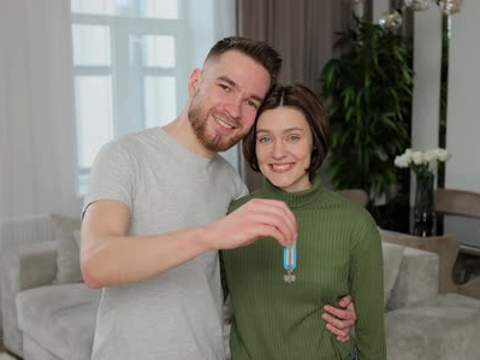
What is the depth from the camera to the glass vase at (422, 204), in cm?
421.5
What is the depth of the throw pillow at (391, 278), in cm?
295.9
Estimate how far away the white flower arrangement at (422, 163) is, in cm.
423.0
